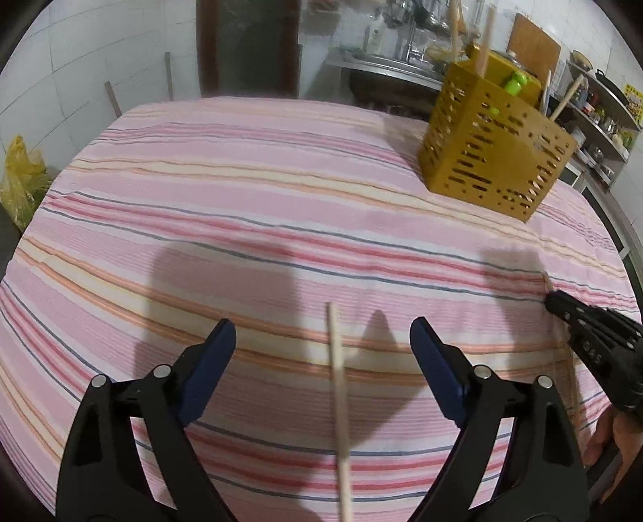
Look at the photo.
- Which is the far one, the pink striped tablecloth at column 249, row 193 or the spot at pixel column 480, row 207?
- The spot at pixel column 480, row 207.
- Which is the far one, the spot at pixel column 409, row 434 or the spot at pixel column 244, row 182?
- The spot at pixel column 244, row 182.
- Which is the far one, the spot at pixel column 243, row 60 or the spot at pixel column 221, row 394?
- The spot at pixel column 243, row 60.
